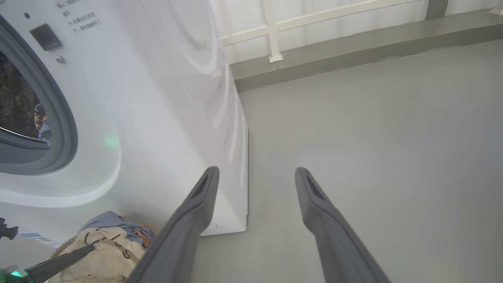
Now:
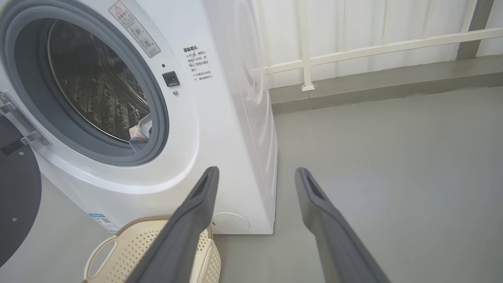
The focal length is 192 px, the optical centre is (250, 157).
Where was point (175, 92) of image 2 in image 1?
[60, 59]
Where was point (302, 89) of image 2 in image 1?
[270, 59]
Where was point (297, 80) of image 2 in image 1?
[264, 51]
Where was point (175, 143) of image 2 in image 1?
[90, 137]
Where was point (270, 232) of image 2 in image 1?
[242, 228]
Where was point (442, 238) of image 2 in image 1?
[431, 212]
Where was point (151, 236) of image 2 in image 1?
[99, 253]
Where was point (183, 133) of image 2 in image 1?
[95, 120]
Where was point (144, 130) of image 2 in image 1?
hidden
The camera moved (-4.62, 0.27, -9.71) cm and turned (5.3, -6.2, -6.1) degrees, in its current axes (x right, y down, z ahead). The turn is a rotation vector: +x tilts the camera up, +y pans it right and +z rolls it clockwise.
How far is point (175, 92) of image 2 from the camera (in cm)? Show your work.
Same point in image 1: (60, 59)
Lens distortion: too large to triangulate
Depth by eye ≈ 33.2 cm
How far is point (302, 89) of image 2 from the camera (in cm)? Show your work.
Same point in image 1: (270, 59)
Lens distortion: small
With the camera's turn undone = (270, 59) rotated by (-5.3, 6.2, 6.1) degrees = (299, 82)
Shift in y = 82 - 89 = -7 px, too small to triangulate
Depth by eye ≈ 118.8 cm
